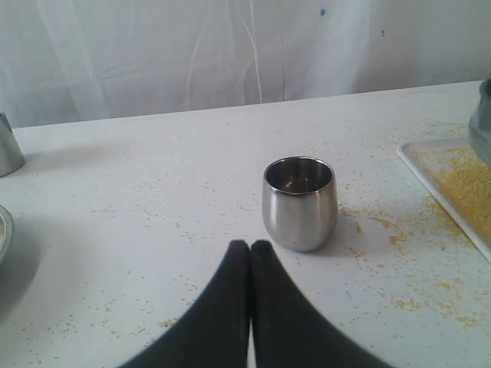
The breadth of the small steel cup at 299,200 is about 7 cm.
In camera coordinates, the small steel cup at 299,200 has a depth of 33 cm.
